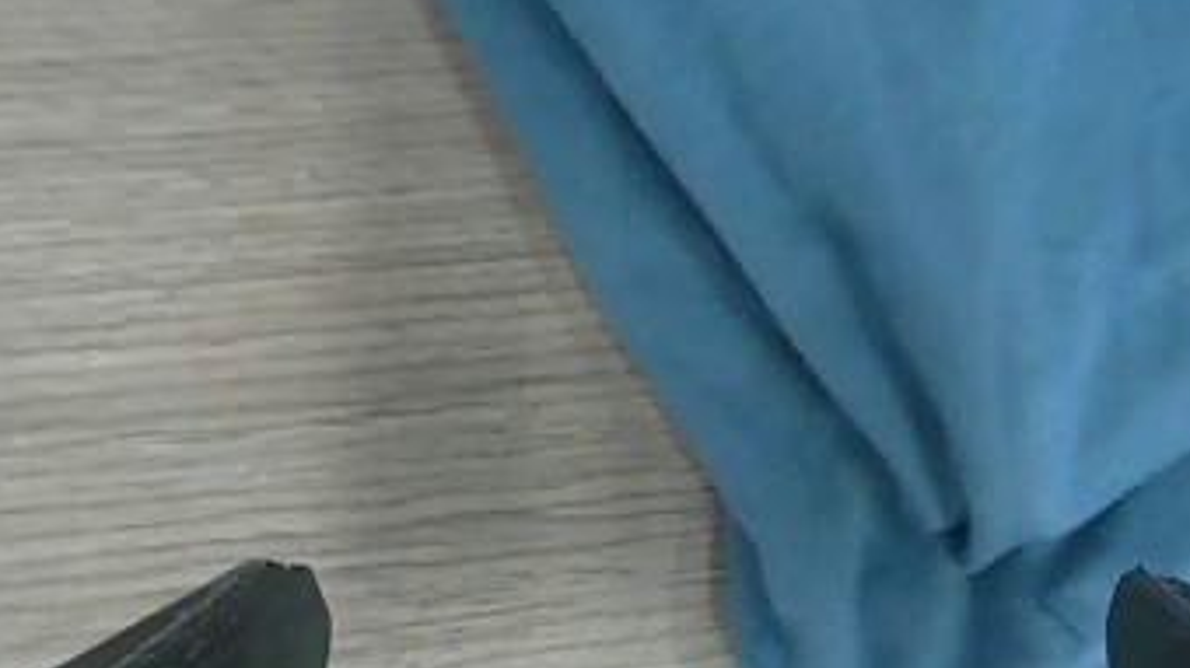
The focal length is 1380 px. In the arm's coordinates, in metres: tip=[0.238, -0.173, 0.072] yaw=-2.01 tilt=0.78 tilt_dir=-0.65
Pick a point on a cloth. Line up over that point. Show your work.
Cloth: pixel (1097, 54)
Spot straight below the gripper: (638, 512)
Error right in the picture ≈ 0.057 m
Error up in the picture ≈ 0.065 m
Picture right, in the arm's axes = (cos(yaw), sin(yaw)) = (cos(-2.01), sin(-2.01)) = (-0.425, -0.905)
Picture up, in the arm's axes = (-sin(yaw), cos(yaw)) = (0.905, -0.425)
Move = error right × picture right + error up × picture up = 0.057 × (-0.425, -0.905) + 0.065 × (0.905, -0.425) = (0.035, -0.079) m
Target = tip + move = (0.238, -0.173) + (0.035, -0.079) = (0.273, -0.252) m
Distance to move = √(0.035² + (-0.079)²) = 0.086 m
Lined up already (within 0.02 m)? 0.086 ≥ 0.02, so no
